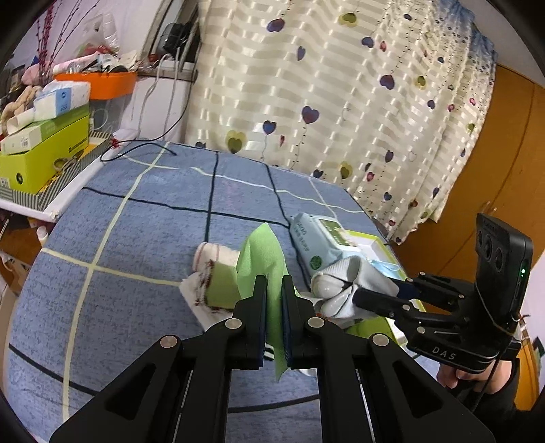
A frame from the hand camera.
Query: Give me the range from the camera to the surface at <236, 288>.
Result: Roughly 20.8 centimetres.
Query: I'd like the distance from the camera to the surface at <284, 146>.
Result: Roughly 72.7 centimetres.
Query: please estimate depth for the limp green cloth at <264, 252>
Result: Roughly 12.6 centimetres.
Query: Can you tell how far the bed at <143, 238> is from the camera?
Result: Roughly 27.3 centimetres.
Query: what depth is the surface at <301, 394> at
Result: Roughly 18.9 centimetres.
